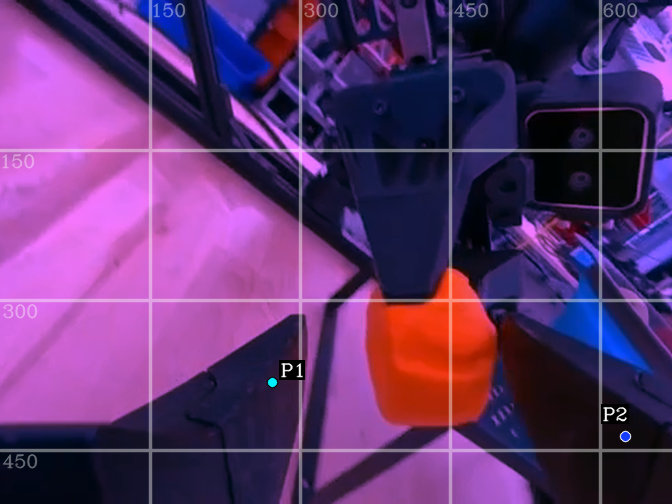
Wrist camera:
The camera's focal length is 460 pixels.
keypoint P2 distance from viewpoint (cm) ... 6.1
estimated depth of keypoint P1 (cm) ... 7.7
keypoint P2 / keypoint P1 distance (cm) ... 5.4
